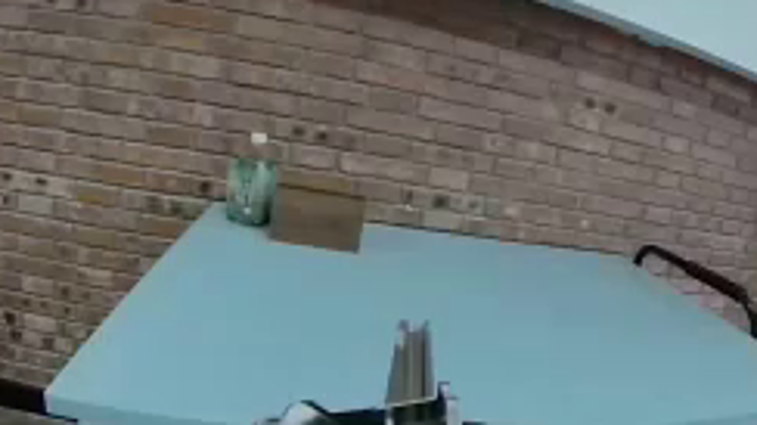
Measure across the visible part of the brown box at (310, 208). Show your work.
True size ≈ 17.5 cm
Endpoints: (275, 203), (361, 217)
Apparent size = √((361 − 275)² + (217 − 203)²) = 87 px
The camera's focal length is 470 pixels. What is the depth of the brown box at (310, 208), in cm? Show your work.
Depth = focal length × true size ÷ apparent size = 470 × 17.5 ÷ 87 = 94.5 cm
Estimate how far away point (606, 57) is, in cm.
128.1
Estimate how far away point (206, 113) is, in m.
1.05
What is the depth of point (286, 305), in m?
0.67
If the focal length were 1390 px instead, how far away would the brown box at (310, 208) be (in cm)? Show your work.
Depth = focal length × true size ÷ apparent size = 1390 × 17.5 ÷ 87 = 279.6 cm
